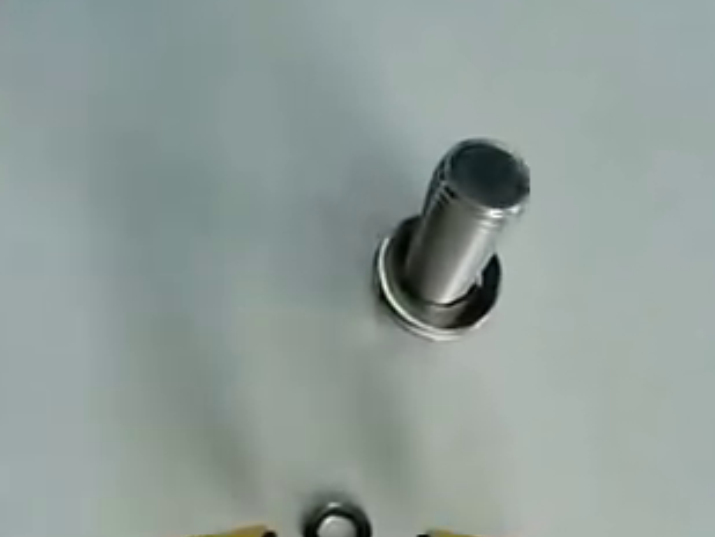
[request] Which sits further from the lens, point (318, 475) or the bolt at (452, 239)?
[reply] Point (318, 475) is more distant.
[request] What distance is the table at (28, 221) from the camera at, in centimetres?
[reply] Estimated at 15.8 cm.
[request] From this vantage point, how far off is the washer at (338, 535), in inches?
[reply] The depth is 4.9 in.
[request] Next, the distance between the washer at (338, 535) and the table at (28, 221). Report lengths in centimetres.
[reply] Roughly 15.8 cm in a straight line.
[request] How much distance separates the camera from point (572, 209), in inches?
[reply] 6.7 in from the camera.
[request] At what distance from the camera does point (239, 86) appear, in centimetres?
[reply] Approximately 18.3 cm.
